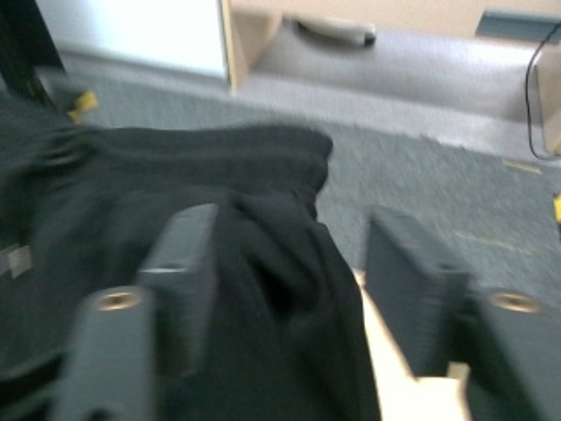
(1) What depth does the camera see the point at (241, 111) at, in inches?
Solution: Close to 54.1 inches.
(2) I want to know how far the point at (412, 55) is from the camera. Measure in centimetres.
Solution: 157.1 centimetres, roughly.
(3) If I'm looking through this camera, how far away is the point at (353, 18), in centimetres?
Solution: About 115.4 centimetres.
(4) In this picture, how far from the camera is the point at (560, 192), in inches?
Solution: Estimated at 45.1 inches.
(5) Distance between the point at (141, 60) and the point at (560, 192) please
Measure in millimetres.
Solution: Estimated: 1541 millimetres.
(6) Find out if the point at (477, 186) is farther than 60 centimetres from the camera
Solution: yes
